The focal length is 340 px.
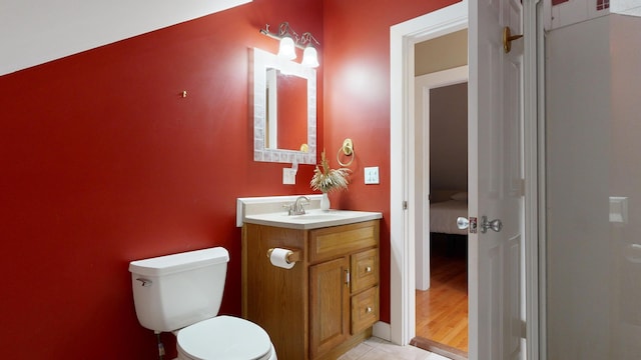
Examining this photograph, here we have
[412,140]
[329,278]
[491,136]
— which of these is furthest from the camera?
[412,140]

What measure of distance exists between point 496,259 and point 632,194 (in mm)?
628

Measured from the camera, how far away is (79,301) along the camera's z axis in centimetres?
152

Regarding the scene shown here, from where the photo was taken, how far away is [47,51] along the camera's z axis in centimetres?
133

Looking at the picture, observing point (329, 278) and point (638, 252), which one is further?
point (329, 278)

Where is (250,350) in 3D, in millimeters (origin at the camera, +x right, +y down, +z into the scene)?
(-269, 659, 1310)

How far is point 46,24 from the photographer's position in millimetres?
1225

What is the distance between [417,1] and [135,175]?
1948 mm

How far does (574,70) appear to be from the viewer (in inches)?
62.1

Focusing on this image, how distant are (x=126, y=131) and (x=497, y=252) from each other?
1.76 m

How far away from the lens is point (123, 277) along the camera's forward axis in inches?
64.9

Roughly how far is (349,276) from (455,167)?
4153 mm

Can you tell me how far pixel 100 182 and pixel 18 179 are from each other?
288 mm

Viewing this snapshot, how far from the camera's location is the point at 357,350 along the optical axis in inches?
83.7

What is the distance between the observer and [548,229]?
1648 mm

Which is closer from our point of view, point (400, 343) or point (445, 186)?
point (400, 343)

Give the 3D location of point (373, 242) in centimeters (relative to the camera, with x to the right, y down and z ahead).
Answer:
(35, 41, 224)

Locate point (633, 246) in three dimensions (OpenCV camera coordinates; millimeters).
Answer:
(1275, 271, 1383)

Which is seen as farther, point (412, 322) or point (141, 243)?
point (412, 322)

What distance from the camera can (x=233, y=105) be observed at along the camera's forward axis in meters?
2.10

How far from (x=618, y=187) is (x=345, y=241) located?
4.26 feet

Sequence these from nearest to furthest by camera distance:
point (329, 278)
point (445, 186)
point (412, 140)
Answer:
point (329, 278) < point (412, 140) < point (445, 186)

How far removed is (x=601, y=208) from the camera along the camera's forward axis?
1.51m
